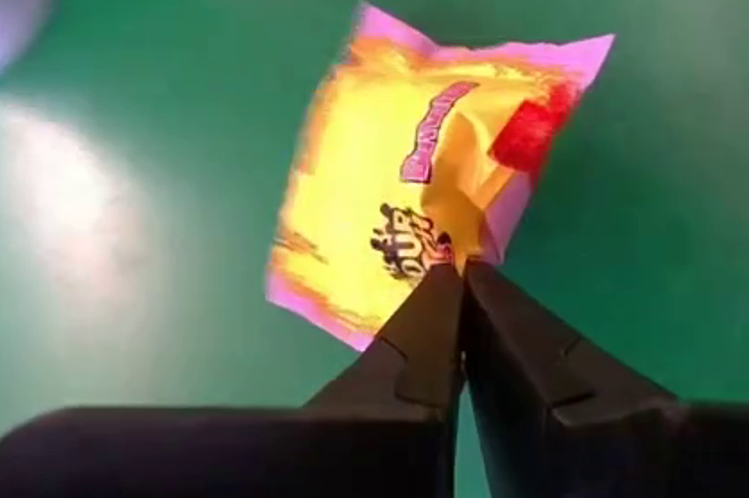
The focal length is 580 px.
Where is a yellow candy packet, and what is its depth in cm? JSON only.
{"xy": [425, 169], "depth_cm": 11.0}
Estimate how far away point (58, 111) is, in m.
0.213
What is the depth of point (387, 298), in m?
0.119
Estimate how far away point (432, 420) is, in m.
0.035
